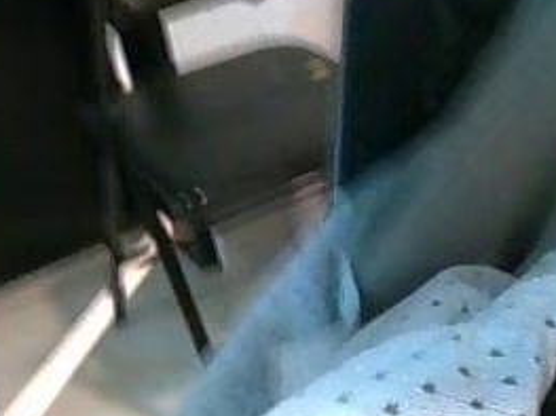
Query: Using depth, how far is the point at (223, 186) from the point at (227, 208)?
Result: About 2.3 centimeters, straight-line.
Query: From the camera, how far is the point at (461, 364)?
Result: 6.8 centimeters or so.
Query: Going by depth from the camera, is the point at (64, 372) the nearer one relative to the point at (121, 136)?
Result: No
